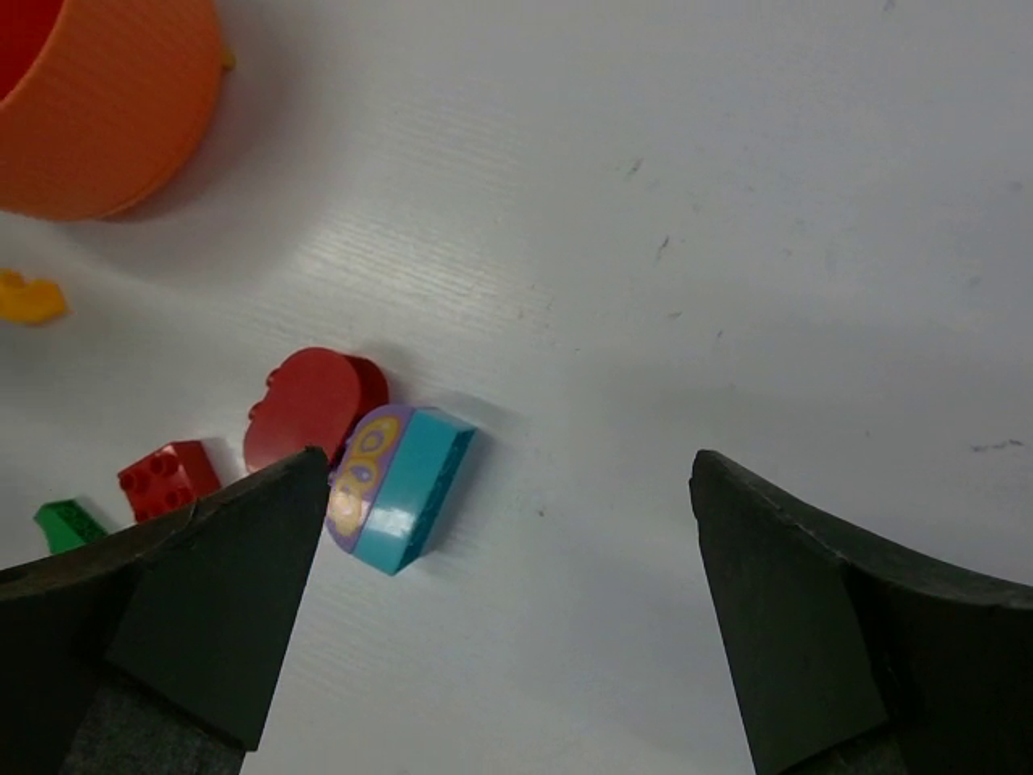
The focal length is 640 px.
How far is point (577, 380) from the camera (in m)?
0.269
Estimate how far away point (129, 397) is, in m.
0.302
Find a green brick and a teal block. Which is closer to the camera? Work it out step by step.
Green brick: pixel (70, 528), depth ≈ 28.8 cm
Teal block: pixel (404, 512), depth ≈ 24.7 cm
Depths: 24.7 < 28.8
Answer: teal block
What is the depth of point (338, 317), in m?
0.287
